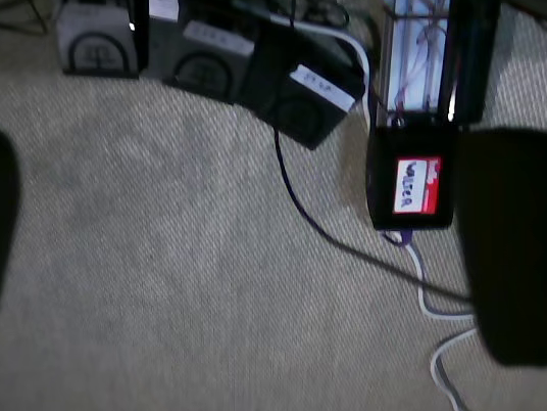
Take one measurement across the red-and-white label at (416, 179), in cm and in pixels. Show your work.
True span: about 6.7 cm
Opposite edges: (414, 213), (418, 158)
Apparent span = sqrt((418 - 414)^2 + (213 - 158)^2) = 55 px
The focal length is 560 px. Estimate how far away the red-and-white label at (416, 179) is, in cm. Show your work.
Distance = focal length * true span / apparent span = 560 * 6.7 / 55 = 68.2 cm
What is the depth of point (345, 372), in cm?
96.7
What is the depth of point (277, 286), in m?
0.87
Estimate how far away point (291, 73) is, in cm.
63.1
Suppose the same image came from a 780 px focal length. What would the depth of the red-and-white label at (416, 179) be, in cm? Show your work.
Distance = focal length * true span / apparent span = 780 * 6.7 / 55 = 95.0 cm
